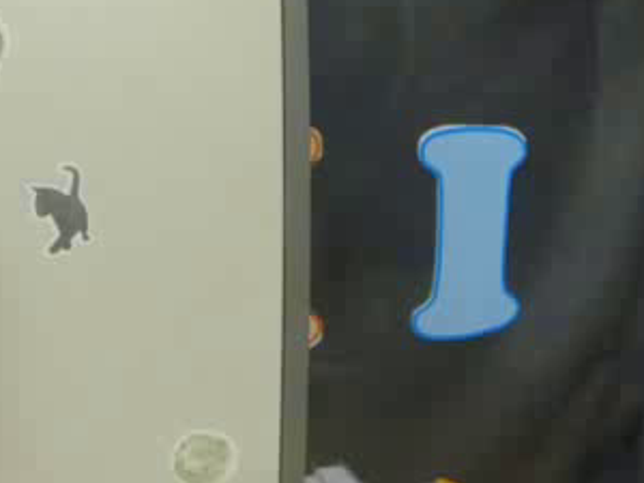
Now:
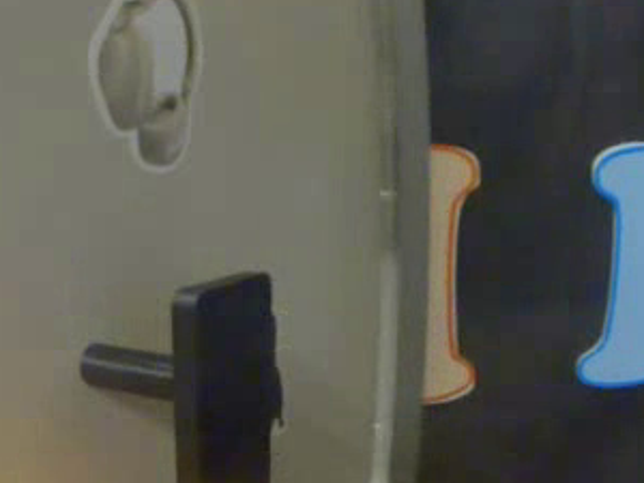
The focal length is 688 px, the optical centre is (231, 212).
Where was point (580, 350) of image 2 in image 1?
[413, 306]
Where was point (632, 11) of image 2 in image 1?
[455, 17]
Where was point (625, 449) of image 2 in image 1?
[455, 401]
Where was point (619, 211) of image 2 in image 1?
[442, 183]
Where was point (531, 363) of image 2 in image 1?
[369, 318]
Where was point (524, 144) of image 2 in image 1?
[357, 125]
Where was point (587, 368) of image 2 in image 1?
[419, 322]
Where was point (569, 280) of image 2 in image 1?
[396, 247]
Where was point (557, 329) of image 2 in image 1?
[390, 287]
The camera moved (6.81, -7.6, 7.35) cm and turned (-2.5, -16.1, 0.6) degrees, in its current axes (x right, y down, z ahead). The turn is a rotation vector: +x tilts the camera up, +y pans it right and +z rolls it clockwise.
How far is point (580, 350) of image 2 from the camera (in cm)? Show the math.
Match in image 1: (413, 306)
Lens distortion: too large to triangulate
Estimated depth ≈ 67.8 cm
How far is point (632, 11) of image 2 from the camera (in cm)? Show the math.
Match in image 1: (455, 17)
Lens distortion: too large to triangulate
Estimated depth ≈ 62.0 cm
